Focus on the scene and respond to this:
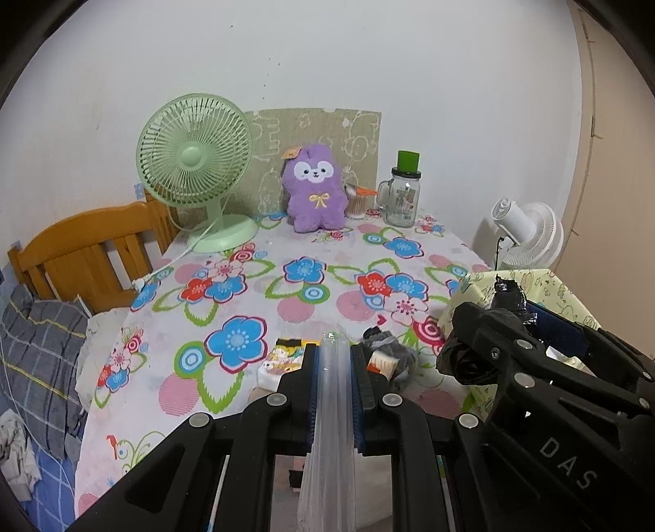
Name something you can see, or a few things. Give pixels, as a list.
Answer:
- grey sock (399,356)
- clear plastic bag (328,430)

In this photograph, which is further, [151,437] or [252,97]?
[252,97]

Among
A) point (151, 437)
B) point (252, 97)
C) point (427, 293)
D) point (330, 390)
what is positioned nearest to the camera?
point (330, 390)

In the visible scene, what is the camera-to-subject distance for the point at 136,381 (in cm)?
23.4

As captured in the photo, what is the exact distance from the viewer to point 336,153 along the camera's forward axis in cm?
59.3

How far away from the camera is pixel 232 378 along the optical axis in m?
0.260

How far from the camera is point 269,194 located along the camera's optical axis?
625 millimetres

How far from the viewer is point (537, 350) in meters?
0.065

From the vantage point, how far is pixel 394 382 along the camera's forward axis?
24.6cm

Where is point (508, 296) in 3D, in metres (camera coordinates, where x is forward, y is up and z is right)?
(0.133, -0.007, 0.114)

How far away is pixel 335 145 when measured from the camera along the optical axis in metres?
0.581

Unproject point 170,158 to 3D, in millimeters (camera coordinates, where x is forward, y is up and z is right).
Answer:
(320, 214, -266)

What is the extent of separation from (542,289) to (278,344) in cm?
39.6

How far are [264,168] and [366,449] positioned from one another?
64.9 cm

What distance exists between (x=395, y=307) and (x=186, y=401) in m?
0.305

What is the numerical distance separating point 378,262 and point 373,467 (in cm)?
34.7

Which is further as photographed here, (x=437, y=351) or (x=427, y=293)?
(x=427, y=293)

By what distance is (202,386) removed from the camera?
247 millimetres
